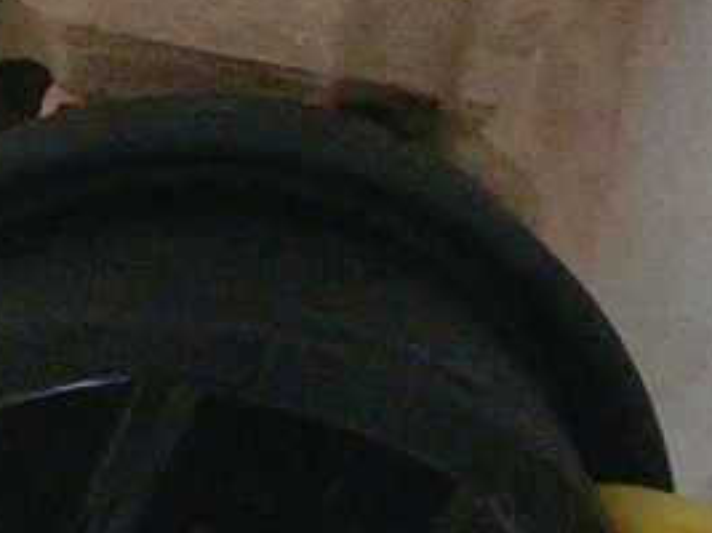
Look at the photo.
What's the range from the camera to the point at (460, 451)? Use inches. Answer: 3in.
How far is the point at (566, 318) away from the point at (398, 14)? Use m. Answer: 0.03m.
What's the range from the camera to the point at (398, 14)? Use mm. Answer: 99mm.
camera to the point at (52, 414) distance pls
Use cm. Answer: 7cm.
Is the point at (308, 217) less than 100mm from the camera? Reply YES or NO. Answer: YES.
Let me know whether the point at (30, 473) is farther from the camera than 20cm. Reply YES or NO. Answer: NO.
